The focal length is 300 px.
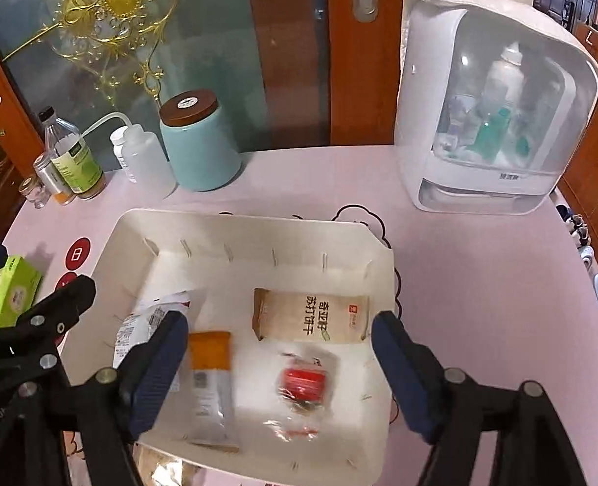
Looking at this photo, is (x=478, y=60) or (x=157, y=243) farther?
(x=157, y=243)

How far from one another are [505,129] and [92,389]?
1.436ft

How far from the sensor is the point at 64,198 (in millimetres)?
461

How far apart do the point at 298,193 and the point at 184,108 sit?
21.0 centimetres

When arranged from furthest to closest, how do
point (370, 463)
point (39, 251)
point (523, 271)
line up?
point (39, 251)
point (523, 271)
point (370, 463)

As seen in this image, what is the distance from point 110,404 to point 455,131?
1.229ft

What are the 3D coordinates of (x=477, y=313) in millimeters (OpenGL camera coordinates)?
(227, -90, -323)

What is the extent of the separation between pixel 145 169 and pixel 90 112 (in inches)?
8.90

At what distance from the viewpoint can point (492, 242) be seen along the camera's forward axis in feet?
1.242

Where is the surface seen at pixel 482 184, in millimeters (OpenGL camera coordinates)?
(236, 72, -326)

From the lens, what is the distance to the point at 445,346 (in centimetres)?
30.5

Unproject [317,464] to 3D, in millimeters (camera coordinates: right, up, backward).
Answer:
(22, -220, -237)

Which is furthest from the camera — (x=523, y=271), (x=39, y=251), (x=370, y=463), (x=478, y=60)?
(x=39, y=251)

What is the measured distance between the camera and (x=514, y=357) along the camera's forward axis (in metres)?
0.284

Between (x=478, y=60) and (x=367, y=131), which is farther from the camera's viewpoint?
(x=367, y=131)

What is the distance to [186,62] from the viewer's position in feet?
1.294

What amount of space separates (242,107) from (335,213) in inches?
10.18

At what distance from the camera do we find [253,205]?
17.22 inches

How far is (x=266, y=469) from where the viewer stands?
20.5cm

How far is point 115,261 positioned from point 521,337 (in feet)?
1.717

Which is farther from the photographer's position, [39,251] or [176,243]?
[39,251]

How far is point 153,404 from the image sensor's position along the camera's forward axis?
0.074 m

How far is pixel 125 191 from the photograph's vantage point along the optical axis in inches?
18.75
